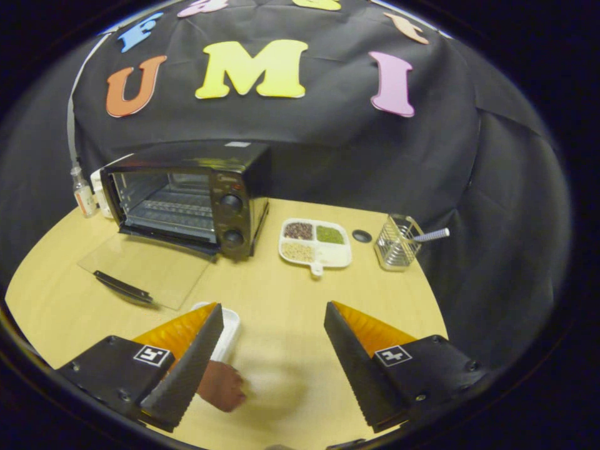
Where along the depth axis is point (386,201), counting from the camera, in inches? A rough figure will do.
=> Close to 28 inches.
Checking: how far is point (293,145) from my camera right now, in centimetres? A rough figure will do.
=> Point (293,145) sits about 60 centimetres away.
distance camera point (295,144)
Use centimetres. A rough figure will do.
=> That's 60 centimetres.
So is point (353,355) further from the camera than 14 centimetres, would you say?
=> No
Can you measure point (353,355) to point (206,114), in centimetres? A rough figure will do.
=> It's about 74 centimetres.
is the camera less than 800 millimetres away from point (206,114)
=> Yes
